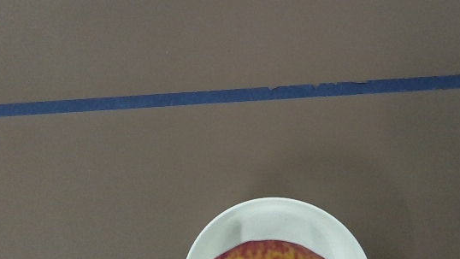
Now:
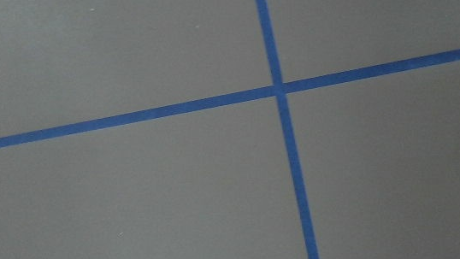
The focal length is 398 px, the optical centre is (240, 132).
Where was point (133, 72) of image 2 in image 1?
out of view
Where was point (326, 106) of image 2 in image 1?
[22, 138]
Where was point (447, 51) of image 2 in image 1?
[162, 94]
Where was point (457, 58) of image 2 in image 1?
[171, 103]
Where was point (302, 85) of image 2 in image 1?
[0, 110]
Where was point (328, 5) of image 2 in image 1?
[41, 23]
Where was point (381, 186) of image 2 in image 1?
[70, 240]
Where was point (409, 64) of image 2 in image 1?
[119, 103]
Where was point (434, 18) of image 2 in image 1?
[153, 53]
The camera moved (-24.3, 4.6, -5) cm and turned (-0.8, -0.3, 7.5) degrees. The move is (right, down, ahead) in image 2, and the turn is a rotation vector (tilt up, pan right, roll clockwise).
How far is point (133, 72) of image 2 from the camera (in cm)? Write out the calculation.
In image 1: out of view, so can't triangulate
Depth by eye ≈ 37.7 cm
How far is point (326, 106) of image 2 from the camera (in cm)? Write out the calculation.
In image 1: (22, 138)
Lens distortion: small
Corrected for the turn = (22, 138) rotated by (0.8, 0.3, -7.5) degrees = (27, 161)
Shift in x = 27 - 326 = -299 px
Pixels from centre = 27 - 240 = -213 px
Depth = (focal length × move right - pixels from centre × move ahead) / shift = (398 × (-24.3) - (-213) × (-5)) / (-299) = (-9671.4 - 1065) / (-299) = -10736.4 / (-299) = 35.9 cm
